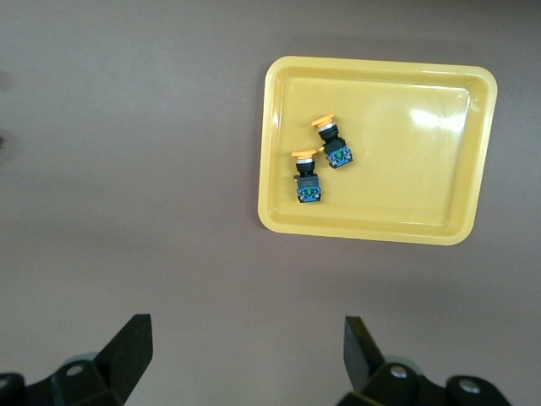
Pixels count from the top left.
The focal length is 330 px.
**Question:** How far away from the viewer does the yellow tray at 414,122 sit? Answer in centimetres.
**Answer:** 50.5

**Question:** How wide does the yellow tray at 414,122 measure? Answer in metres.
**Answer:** 0.335

